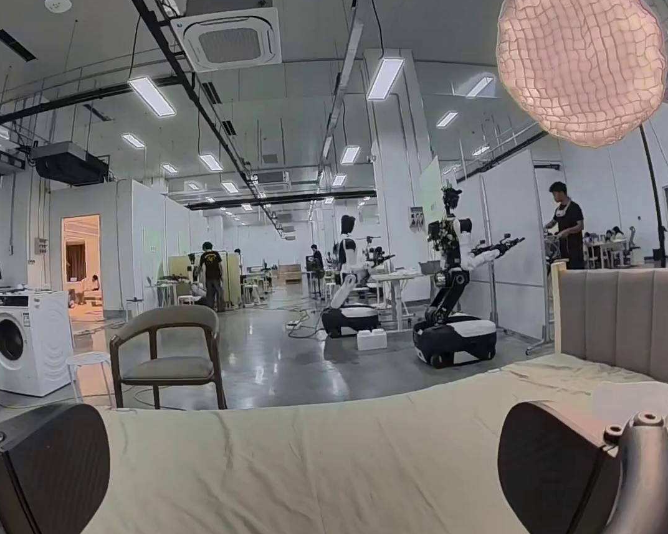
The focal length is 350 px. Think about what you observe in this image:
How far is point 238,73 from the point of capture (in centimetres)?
657.5

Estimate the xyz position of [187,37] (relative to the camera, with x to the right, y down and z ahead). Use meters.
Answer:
(-1.430, -2.271, 2.799)

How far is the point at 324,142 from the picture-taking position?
800.1cm

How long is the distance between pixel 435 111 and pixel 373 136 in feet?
7.483

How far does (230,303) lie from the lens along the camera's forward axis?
7613mm

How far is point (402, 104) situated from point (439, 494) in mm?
7094

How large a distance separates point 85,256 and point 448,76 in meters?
9.175

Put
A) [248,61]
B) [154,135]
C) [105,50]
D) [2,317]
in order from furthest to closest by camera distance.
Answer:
[154,135] > [105,50] > [248,61] > [2,317]

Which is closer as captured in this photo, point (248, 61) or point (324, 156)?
point (248, 61)

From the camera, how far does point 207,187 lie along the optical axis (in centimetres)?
840.7

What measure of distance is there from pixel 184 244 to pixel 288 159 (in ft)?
11.114

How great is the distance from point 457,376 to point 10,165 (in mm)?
8557

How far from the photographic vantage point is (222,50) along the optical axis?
3.119m

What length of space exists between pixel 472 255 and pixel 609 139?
1726 mm

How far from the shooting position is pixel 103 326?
550.0 centimetres

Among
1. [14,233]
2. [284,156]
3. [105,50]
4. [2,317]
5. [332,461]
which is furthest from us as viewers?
[284,156]

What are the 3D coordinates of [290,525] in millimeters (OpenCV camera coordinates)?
(-71, 496, 558)

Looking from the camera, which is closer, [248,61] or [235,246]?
[248,61]

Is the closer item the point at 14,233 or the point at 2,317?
the point at 2,317

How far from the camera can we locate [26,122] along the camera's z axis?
5.302 m

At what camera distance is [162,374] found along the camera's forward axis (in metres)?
1.670

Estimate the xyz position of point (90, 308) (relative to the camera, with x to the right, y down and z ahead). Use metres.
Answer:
(-5.239, 1.024, 6.434)

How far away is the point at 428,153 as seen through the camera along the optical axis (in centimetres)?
652.8
